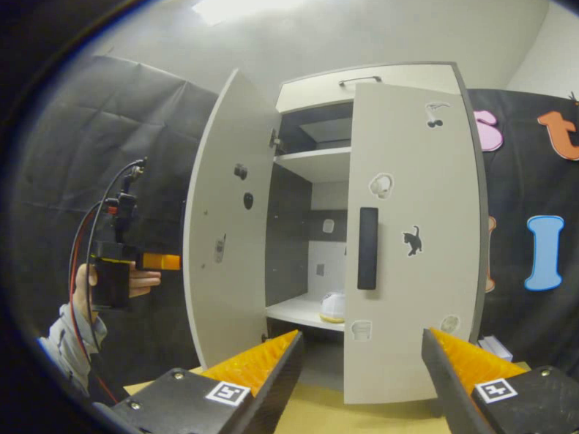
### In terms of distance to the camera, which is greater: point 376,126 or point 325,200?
Point 325,200.

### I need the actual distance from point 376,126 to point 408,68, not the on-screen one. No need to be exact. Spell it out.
Thirty-one centimetres.

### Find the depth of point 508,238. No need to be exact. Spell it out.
Fifty-five centimetres.

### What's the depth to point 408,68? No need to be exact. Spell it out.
Forty-seven centimetres.

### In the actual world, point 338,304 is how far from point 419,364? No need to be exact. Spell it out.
Twenty-three centimetres.

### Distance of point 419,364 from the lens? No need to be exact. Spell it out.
Thirty-one centimetres.

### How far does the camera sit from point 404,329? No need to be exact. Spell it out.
Thirty-three centimetres.

